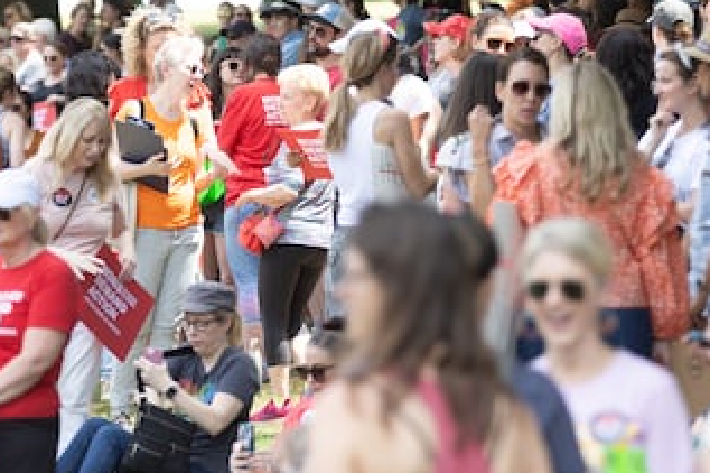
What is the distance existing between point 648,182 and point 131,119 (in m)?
7.67

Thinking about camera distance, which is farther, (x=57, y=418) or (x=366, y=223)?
(x=57, y=418)

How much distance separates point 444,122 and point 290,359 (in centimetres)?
524

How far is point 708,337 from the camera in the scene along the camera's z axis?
10.6 m

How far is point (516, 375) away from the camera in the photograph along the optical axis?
29.3 feet

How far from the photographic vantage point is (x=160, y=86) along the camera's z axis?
20.7 metres

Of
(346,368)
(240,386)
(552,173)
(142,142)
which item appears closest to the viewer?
(346,368)

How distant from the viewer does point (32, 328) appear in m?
13.6

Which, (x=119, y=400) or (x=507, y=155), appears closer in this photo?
(x=507, y=155)

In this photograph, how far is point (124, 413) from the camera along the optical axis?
20.3 meters

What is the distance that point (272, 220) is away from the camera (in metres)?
20.6

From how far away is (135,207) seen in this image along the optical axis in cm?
2031

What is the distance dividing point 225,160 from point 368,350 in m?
13.5

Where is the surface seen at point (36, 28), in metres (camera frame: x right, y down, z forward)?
(-2.53, -1.66, 32.44)

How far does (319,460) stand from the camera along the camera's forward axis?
7546mm

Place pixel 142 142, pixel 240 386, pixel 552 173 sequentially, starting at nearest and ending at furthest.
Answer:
pixel 552 173, pixel 240 386, pixel 142 142

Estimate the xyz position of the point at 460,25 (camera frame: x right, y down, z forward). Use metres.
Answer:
(0.62, -1.24, 24.13)

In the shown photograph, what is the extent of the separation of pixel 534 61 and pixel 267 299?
6.23m

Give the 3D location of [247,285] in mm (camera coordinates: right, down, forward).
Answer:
(-579, 265, 21950)

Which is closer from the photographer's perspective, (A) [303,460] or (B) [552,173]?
(A) [303,460]

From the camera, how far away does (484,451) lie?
25.8ft

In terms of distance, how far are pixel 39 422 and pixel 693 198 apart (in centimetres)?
244

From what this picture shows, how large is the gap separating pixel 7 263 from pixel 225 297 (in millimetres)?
3052
